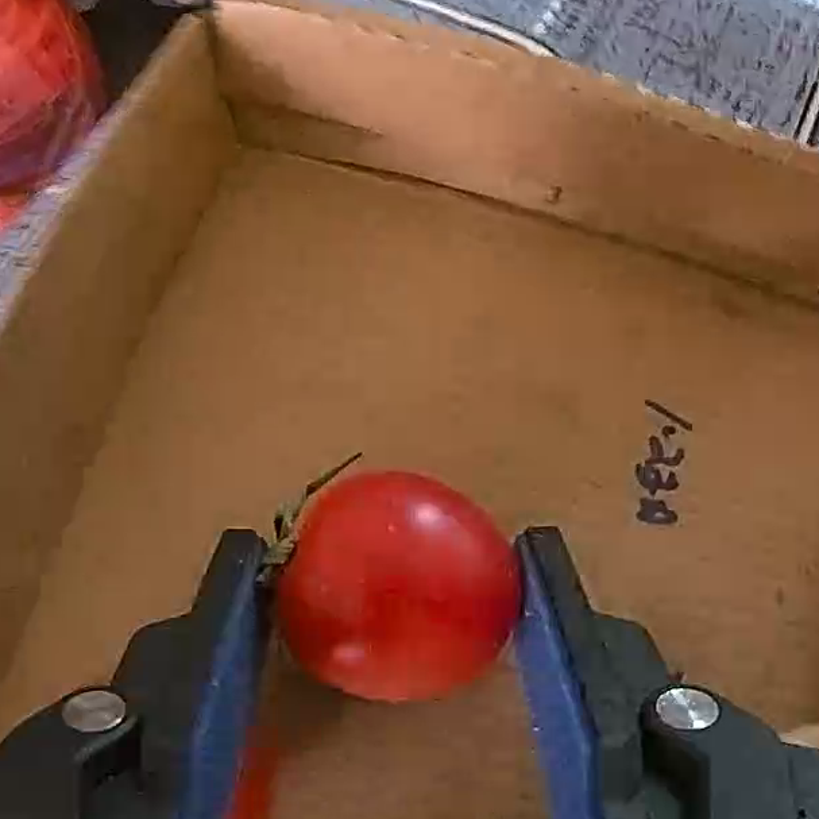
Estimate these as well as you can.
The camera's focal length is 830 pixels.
Is the dark red round fruit at (396, 582) narrow enough for the fingers, given they open to 20 millimetres? Answer yes or no.
Answer: No.
To reach where the dark red round fruit at (396, 582) sits, must the cardboard box at (335, 235) move closer to the camera or farther from the camera?
Answer: Closer.
As the frame is displayed, does the cardboard box at (335, 235) sit down or up from the dark red round fruit at (396, 582)?
Answer: Up.
